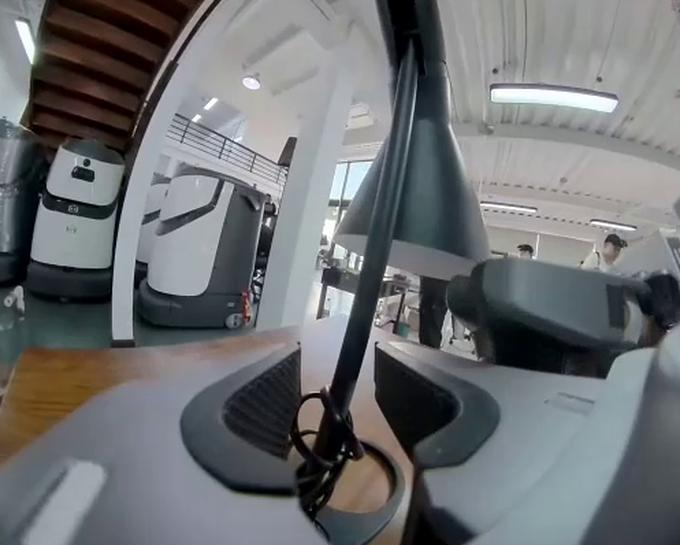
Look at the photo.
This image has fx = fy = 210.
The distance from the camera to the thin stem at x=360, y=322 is 0.1 metres.
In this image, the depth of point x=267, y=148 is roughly 6.0 metres.
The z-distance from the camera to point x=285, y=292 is 1.2 metres.
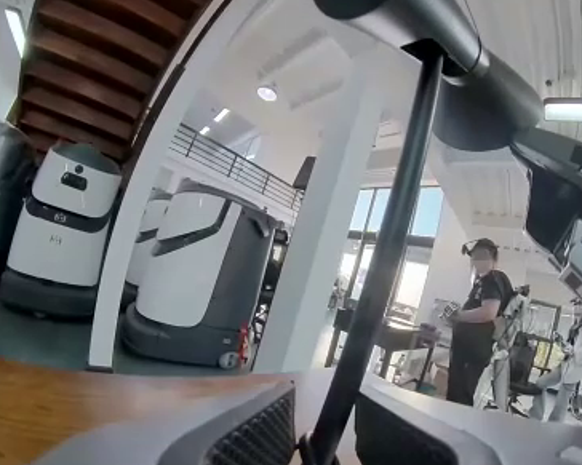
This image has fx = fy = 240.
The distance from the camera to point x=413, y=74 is 1.7 metres.
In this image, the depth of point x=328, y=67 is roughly 5.2 metres.
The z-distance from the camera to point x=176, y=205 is 1.4 metres.
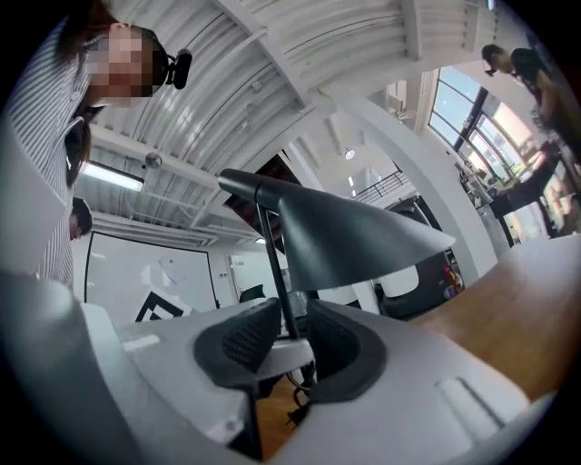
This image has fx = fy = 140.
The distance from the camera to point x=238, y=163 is 1.7 metres.
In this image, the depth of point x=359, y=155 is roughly 5.7 metres.
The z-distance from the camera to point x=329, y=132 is 4.7 metres.
